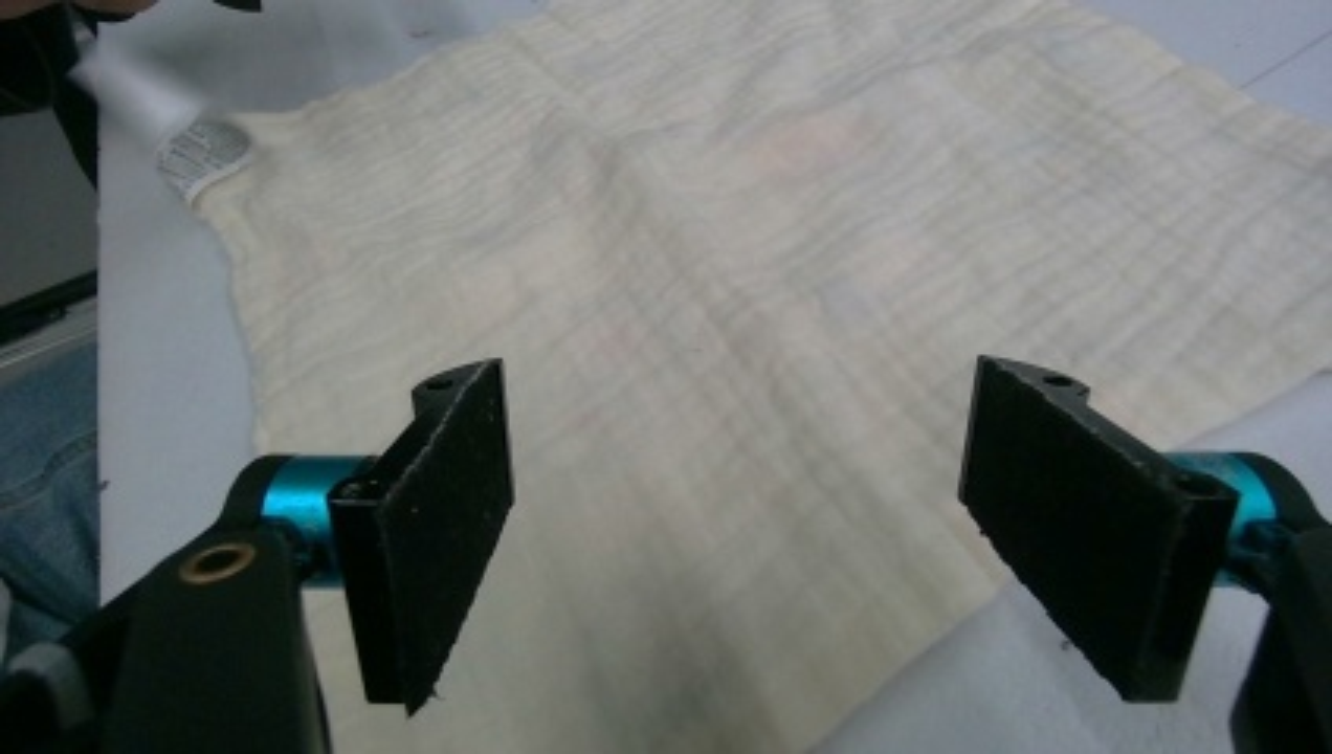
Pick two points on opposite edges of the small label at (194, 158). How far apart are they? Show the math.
True size ≈ 3.6 cm
Opposite edges: (165, 178), (241, 128)
Size in pixels = sqrt((241 - 165)^2 + (178 - 128)^2) = 91 px
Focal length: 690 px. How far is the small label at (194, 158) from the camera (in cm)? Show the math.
Depth = focal length * true size / size in pixels = 690 * 3.6 / 91 = 27.3 cm
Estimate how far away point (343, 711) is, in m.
0.130
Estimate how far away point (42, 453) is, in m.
0.291
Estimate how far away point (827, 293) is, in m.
0.177
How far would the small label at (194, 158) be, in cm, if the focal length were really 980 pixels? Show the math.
Depth = focal length * true size / size in pixels = 980 * 3.6 / 91 = 38.8 cm
